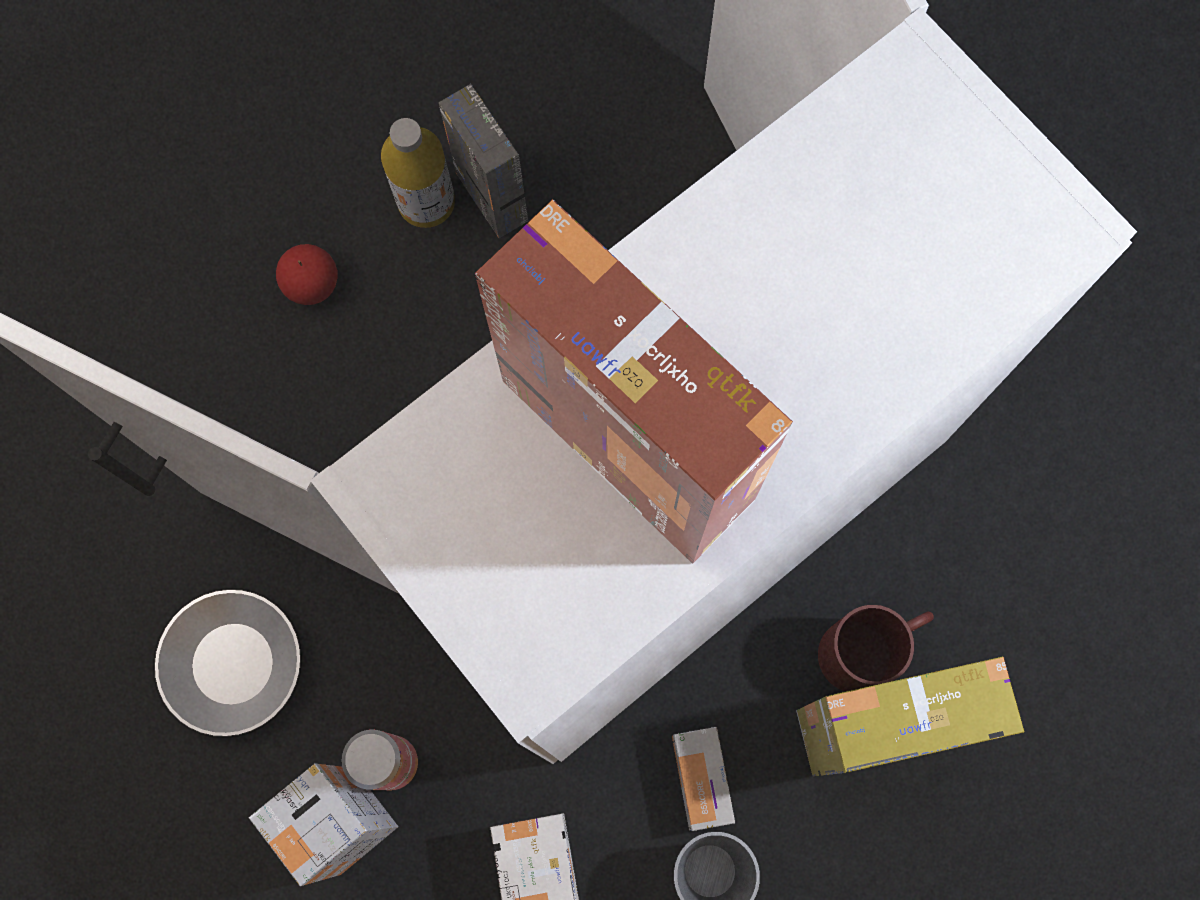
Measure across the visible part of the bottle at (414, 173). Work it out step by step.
Actual size ≈ 6.0 cm
Opposite edges: (389, 182), (446, 163)
Size in pixels = √((446 − 389)² + (182 − 163)²) = 60 px
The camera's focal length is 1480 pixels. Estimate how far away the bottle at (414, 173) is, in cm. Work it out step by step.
Distance from the camera = focal length × actual size / size in pixels = 1480 × 6.0 / 60 = 148.0 cm
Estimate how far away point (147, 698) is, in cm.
147.9
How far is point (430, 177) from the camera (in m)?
1.479
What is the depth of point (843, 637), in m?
1.484
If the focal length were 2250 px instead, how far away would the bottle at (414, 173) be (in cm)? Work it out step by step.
Distance from the camera = focal length × actual size / size in pixels = 2250 × 6.0 / 60 = 225.0 cm
